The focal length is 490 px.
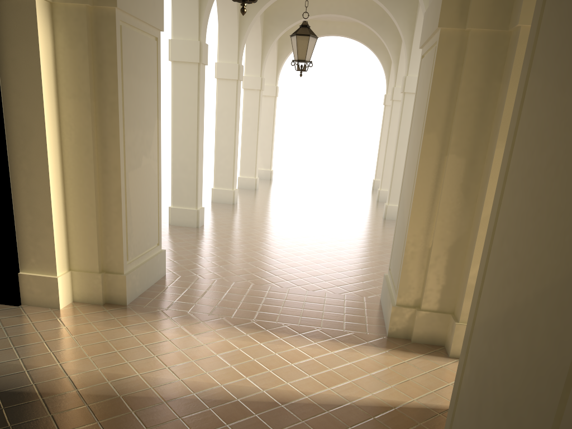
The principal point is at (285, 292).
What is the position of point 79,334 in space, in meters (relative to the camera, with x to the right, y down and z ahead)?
(-2.40, 0.48, 5.68)

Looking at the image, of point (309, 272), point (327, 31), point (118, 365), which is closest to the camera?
point (118, 365)

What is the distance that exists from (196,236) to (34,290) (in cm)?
485

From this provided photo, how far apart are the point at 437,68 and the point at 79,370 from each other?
16.2ft

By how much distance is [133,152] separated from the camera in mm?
6399

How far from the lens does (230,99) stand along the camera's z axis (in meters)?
14.3

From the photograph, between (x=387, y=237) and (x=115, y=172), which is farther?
(x=387, y=237)

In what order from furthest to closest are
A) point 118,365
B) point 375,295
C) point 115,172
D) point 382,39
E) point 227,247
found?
point 382,39 > point 227,247 > point 375,295 > point 115,172 > point 118,365

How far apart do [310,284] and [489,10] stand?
4508mm

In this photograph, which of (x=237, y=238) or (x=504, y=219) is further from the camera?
(x=237, y=238)

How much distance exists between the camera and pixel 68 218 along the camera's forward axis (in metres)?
6.27

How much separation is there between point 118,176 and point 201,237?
15.0 feet

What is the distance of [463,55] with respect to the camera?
5244mm

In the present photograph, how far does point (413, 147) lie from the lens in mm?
6288

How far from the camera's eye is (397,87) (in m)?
17.1

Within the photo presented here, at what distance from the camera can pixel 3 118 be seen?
563 cm

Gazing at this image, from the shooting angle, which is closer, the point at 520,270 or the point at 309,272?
the point at 520,270

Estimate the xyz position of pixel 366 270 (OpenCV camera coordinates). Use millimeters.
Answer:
(1508, -412, 9204)

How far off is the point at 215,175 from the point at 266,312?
30.5 ft

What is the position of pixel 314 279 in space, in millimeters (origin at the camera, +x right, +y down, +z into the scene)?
(497, -233, 8443)

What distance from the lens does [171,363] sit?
5174mm

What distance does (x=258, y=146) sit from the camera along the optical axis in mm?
18535

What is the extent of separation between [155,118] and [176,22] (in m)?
4.57
